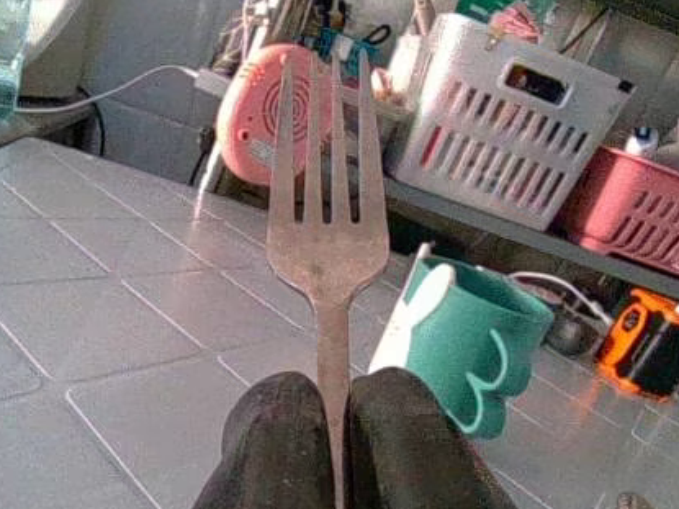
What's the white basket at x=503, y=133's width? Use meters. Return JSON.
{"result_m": 0.22}

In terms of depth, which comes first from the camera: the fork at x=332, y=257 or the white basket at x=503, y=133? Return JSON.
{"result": "fork"}

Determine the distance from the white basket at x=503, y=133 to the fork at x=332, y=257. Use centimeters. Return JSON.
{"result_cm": 75}

